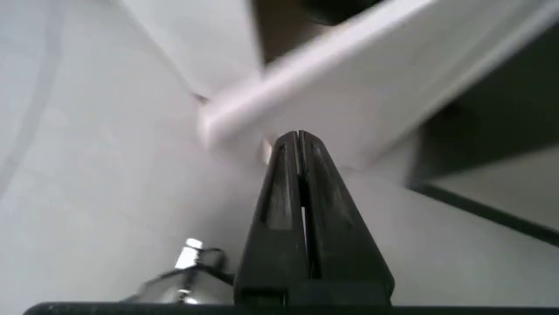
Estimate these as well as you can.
### Depth of the spot at pixel x=520, y=237 from the viewer in meters? Tell me briefly.
About 0.808 metres from the camera.

### Say the depth of the spot at pixel x=449, y=207. Give it in meters. Tell me briefly.
0.835 metres.

### Not the pixel distance, the real one: how far is the spot at pixel x=516, y=301 from the spot at pixel x=197, y=149 in meters? Tell me briefly.
roughly 1.034 metres

### What's the range from the camera to the spot at pixel x=197, y=149 in meters? Tell me briefly.
0.932 metres from the camera.

